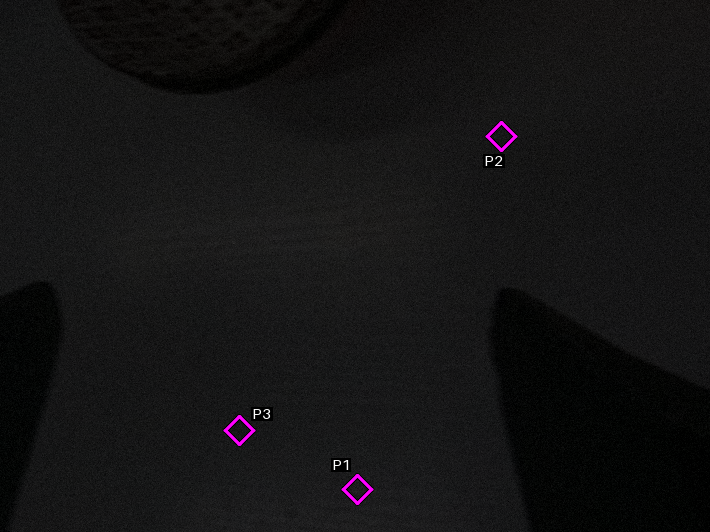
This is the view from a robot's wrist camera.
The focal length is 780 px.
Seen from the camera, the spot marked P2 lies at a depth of 274 millimetres.
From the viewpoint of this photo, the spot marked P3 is 300 millimetres away.
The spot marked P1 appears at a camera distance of 284 millimetres.
